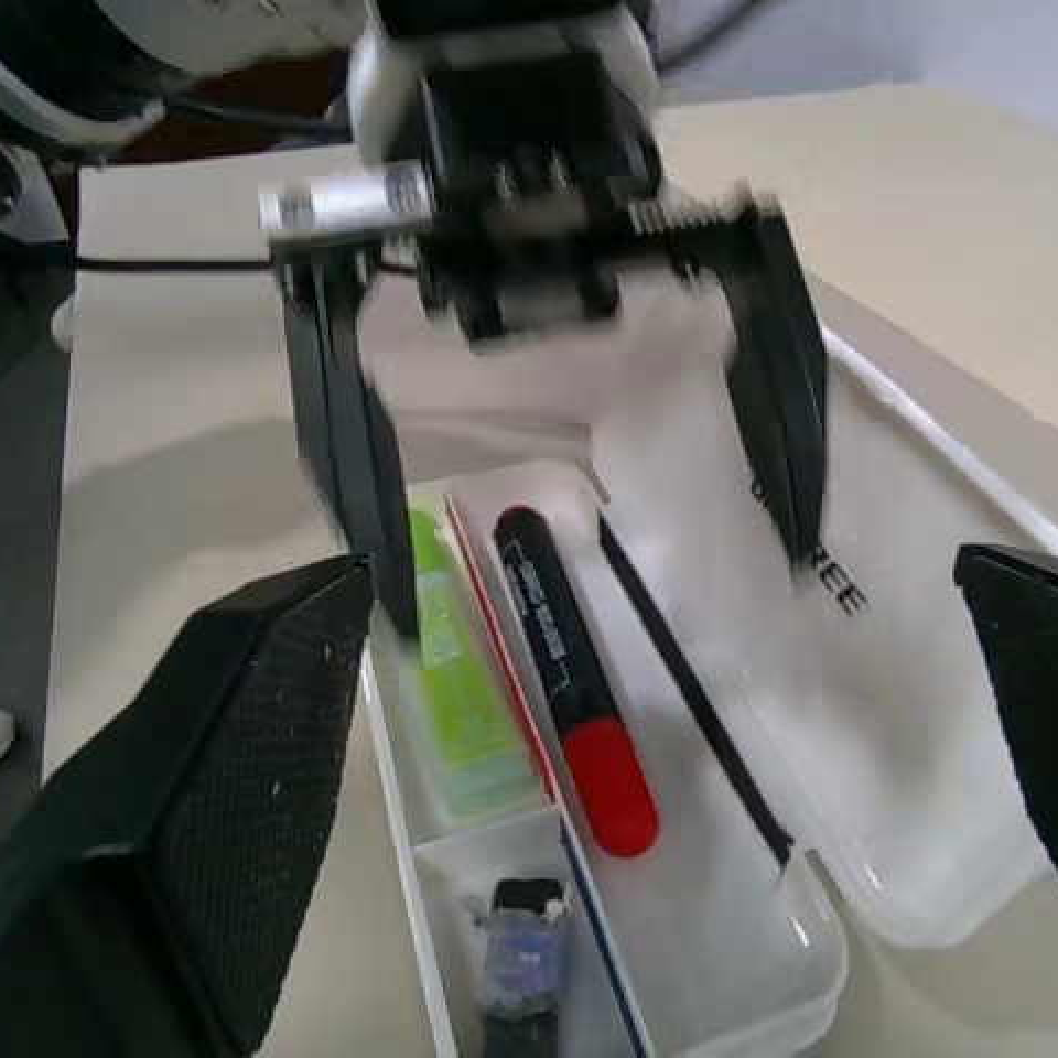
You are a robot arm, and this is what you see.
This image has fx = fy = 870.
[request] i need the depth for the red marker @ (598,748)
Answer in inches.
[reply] roughly 8.7in
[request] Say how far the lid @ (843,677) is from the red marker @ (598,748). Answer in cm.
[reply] roughly 6.3cm
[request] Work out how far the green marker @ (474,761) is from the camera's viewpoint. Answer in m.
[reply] roughly 0.218m
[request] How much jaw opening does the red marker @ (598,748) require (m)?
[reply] roughly 0.016m
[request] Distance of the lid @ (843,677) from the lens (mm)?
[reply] roughly 206mm
